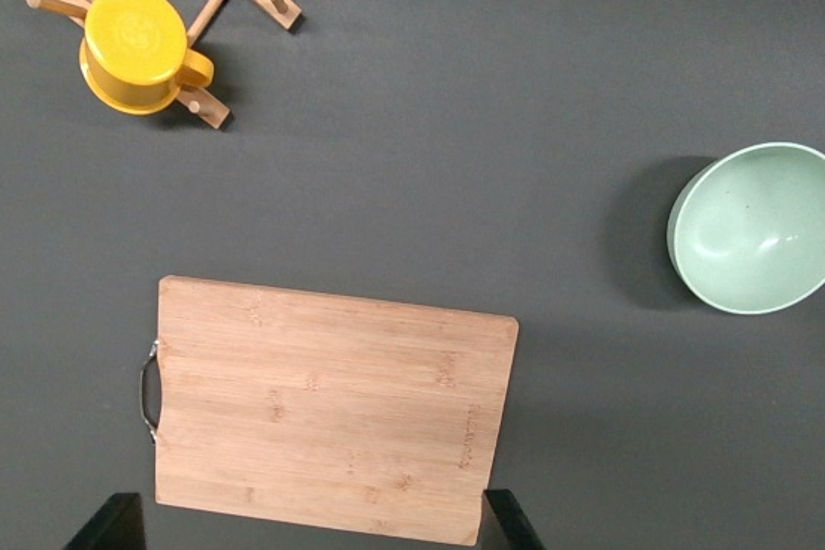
[request] Is the breadth of the board near (319, 408) smaller than 20 cm?
[reply] Nope.
[request] depth of the board near (319, 408)
Use centimeters. Reply in plain English.
[reply] The board near (319, 408) sits about 55.3 cm away.
